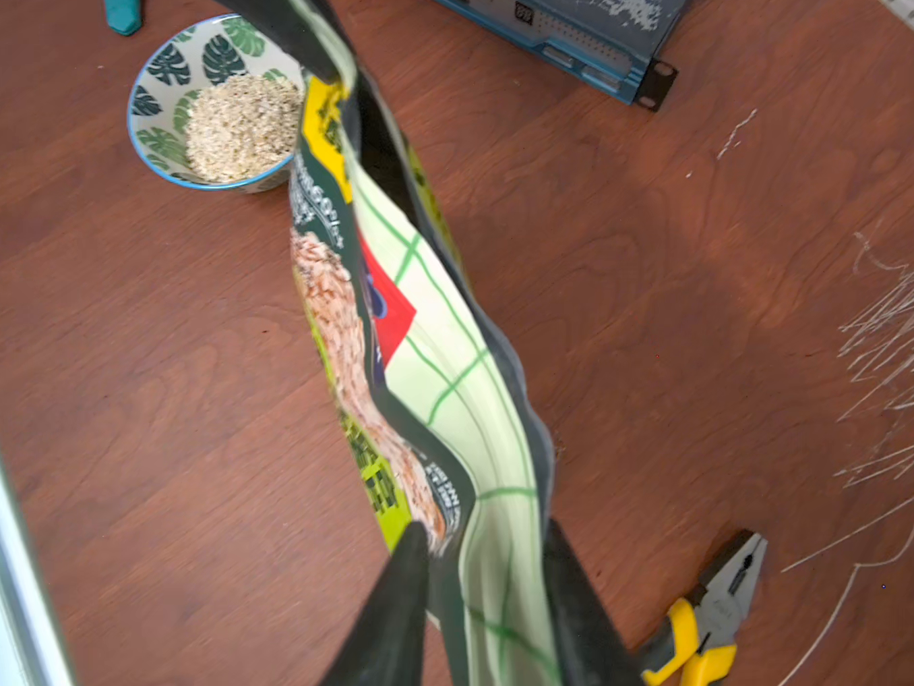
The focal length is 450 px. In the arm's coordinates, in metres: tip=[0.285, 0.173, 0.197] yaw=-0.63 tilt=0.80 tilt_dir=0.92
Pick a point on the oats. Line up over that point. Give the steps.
Oats: at (244, 122)
Spot straight below the gripper: (490, 549)
Gap right in the image ≈ -0.167 m
Gap up in the image ≈ 0.219 m
Image right, in the arm's axes = (cos(yaw), sin(yaw)) = (cos(-0.63), sin(-0.63)) = (0.808, -0.589)
Image up, in the arm's axes = (-sin(yaw), cos(yaw)) = (0.589, 0.808)
Move = gap right × image right + gap up × image up = -0.167 × (0.808, -0.589) + 0.219 × (0.589, 0.808) = (-0.006, 0.275) m
Target = tip + move = (0.285, 0.173) + (-0.006, 0.275) = (0.279, 0.448) m
Length of the move = √((-0.006)² + 0.275²) = 0.275 m
Already lined up (within 0.02 m)? 0.275 ≥ 0.02, so no
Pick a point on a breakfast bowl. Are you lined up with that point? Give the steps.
Breakfast bowl: at (169, 69)
Spot straight below the gripper: (490, 549)
Gap right in the image ≈ -0.215 m
Gap up in the image ≈ 0.247 m
Image right, in the arm's axes = (cos(yaw), sin(yaw)) = (cos(-0.63), sin(-0.63)) = (0.808, -0.589)
Image up, in the arm's axes = (-sin(yaw), cos(yaw)) = (0.589, 0.808)
Move = gap right × image right + gap up × image up = -0.215 × (0.808, -0.589) + 0.247 × (0.589, 0.808) = (-0.028, 0.326) m
Target = tip + move = (0.285, 0.173) + (-0.028, 0.326) = (0.257, 0.499) m
Length of the move = √((-0.028)² + 0.326²) = 0.327 m
Lined up (within 0.02 m)? 0.327 ≥ 0.02, so no
